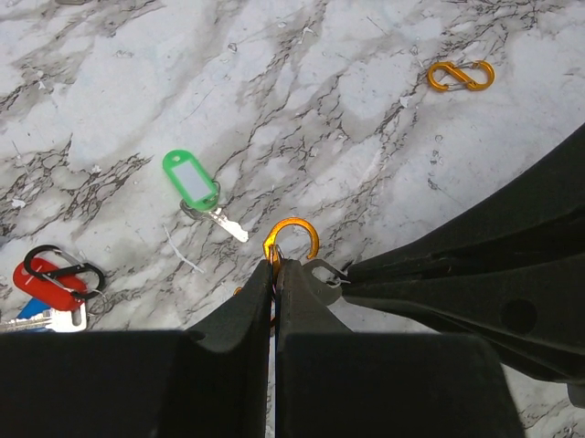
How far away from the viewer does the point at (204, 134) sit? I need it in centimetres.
about 25.3 centimeters
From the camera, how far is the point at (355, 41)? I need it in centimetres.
about 27.0 centimeters
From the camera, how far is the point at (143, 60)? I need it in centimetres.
about 26.0 centimeters
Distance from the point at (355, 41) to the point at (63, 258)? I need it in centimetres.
about 25.8 centimeters
